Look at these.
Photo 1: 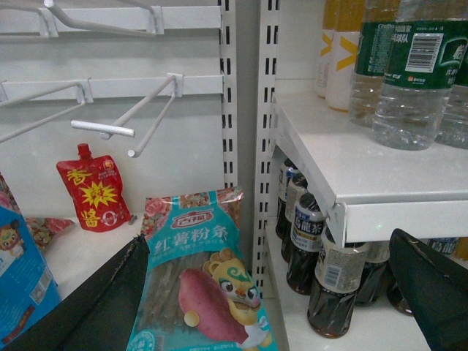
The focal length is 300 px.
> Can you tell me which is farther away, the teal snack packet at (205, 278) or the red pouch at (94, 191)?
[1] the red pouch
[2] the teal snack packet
1
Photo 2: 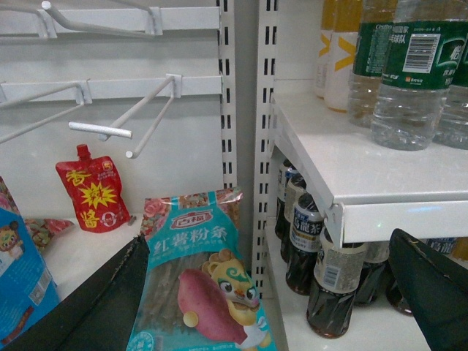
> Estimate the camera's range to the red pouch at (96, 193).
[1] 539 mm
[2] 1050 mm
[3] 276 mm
1
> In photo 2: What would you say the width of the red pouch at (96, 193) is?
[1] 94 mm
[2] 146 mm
1
